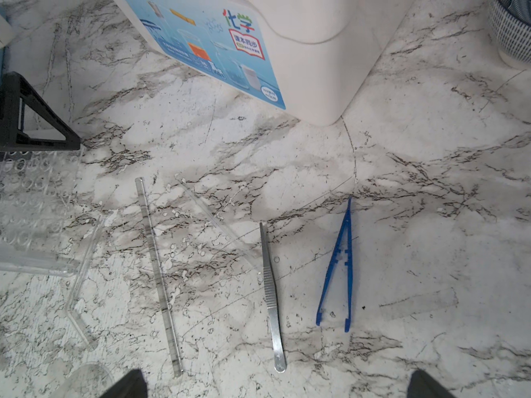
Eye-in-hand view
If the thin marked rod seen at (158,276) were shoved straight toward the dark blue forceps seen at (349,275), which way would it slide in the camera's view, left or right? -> right
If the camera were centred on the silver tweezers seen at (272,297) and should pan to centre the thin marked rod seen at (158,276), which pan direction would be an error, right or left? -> right
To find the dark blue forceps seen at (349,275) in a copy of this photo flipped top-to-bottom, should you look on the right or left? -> right
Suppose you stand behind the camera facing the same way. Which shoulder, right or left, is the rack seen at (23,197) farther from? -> right
